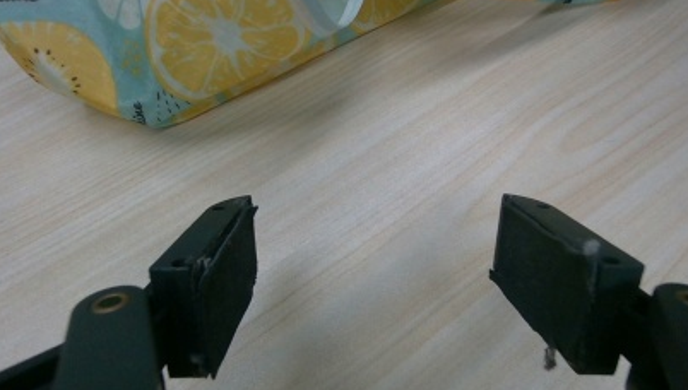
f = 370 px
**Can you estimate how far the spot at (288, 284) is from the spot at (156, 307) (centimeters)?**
6.0 cm or so.

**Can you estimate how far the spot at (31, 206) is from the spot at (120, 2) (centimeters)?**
8.0 cm or so.

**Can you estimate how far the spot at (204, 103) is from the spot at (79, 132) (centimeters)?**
5.3 cm or so.

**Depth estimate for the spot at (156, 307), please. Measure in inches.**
It's about 2.6 in away.

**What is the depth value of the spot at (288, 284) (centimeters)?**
The camera is 12.3 cm from the spot at (288, 284).

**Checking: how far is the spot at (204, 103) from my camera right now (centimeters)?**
Around 14.3 cm.

